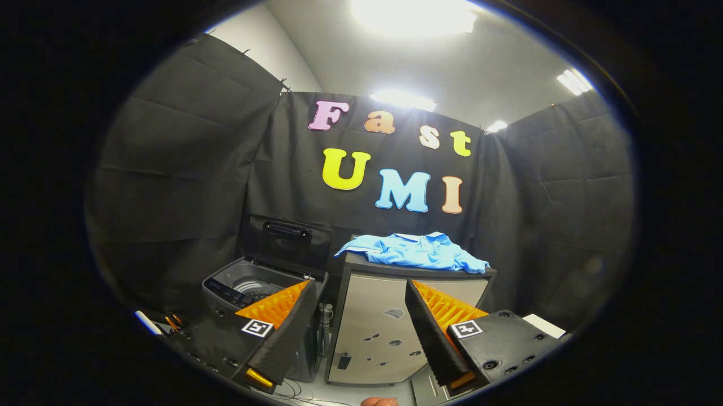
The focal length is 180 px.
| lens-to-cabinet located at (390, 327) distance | 13.7 in |
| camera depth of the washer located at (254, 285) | 22.2 in |
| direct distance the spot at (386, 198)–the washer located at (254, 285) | 37.9 in |
